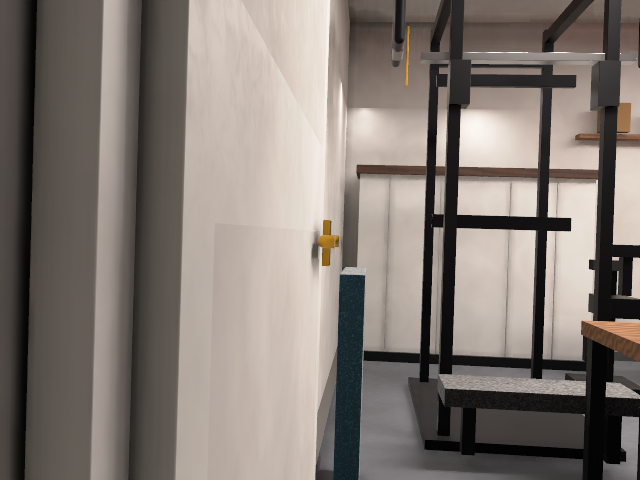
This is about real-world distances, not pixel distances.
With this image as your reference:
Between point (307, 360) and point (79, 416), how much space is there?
3.836 ft

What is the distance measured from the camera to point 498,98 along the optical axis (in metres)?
5.438

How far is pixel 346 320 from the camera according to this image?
2.116 meters

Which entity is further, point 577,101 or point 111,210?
point 577,101

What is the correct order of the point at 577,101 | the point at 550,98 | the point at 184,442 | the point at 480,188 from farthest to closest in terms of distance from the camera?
the point at 577,101 > the point at 480,188 > the point at 550,98 > the point at 184,442

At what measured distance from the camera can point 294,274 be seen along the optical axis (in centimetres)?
124.5

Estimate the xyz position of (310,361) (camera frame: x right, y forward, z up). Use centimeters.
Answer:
(-2.6, 166.1, -33.6)

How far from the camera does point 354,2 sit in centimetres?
507.3

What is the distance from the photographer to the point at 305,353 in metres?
1.519

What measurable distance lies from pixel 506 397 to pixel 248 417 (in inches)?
81.56

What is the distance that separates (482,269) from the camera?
16.147 feet

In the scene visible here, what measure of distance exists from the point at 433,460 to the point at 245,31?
2.529m

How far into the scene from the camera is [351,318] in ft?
6.937

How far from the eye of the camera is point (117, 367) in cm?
47.2

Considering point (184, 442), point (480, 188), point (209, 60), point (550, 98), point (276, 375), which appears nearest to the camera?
point (184, 442)

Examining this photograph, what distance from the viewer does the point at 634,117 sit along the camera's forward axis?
534.0 centimetres

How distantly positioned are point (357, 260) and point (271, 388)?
4.037 meters

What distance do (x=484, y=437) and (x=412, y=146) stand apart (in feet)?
10.206

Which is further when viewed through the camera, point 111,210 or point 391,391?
point 391,391

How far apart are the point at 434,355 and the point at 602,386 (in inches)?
98.94

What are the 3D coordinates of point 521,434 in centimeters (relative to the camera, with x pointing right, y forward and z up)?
(102.7, 306.3, -99.1)

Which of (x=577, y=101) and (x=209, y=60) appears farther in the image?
(x=577, y=101)

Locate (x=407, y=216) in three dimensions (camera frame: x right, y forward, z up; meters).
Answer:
(0.723, 4.969, 0.194)
